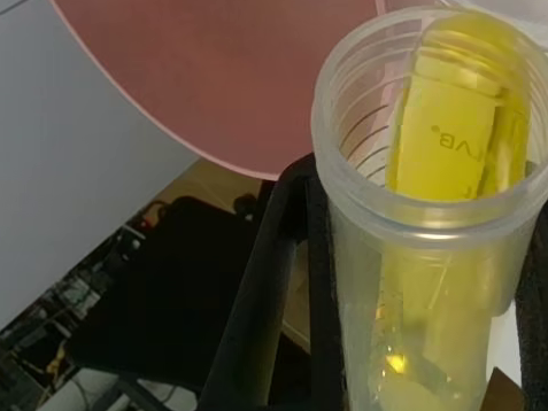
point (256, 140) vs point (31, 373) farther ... point (31, 373)
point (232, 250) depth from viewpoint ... 138.9 cm
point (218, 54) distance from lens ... 28.4 cm
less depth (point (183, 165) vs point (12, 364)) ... point (183, 165)
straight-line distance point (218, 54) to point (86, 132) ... 32.3 cm
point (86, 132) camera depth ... 58.3 cm
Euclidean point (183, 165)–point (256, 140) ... 59.2 cm
